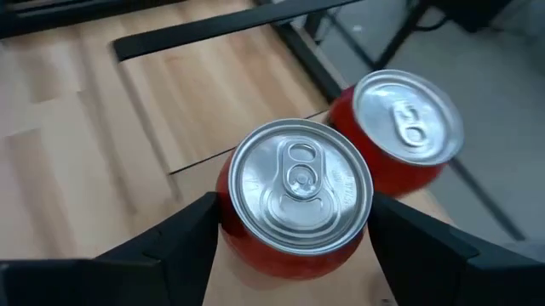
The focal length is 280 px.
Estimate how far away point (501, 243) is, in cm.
121.0
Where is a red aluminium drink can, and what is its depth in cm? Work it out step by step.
Location: (294, 187)
Edges: (270, 275), (315, 122)
Span in pixels = √((315 − 270)² + (275 − 122)²) = 159 px
Physical span ≈ 6.2 cm
Depth = focal length × physical span ÷ span in pixels = 280 × 6.2 ÷ 159 = 10.9 cm
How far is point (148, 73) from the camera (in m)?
0.317
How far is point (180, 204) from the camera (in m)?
0.259
